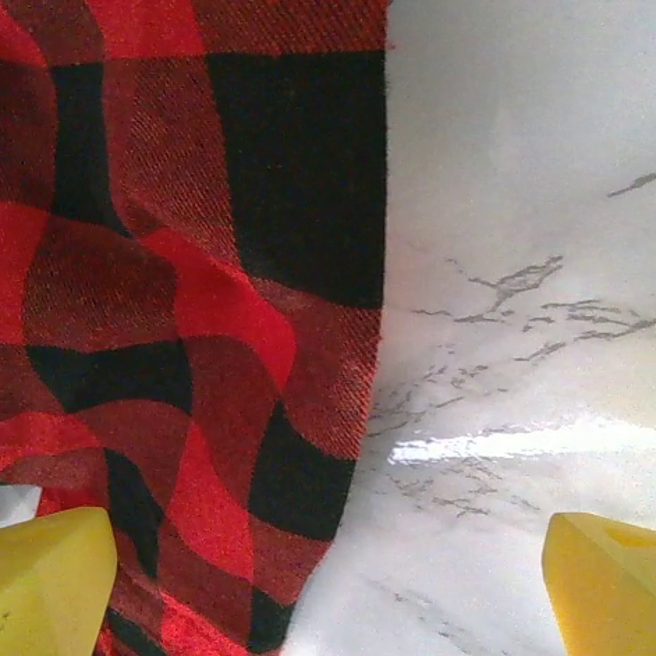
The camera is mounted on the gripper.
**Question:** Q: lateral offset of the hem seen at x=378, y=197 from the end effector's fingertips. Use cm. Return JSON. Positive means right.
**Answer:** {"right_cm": 0.8}

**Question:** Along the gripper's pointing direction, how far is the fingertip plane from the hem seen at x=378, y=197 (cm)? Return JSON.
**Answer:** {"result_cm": 2.4}

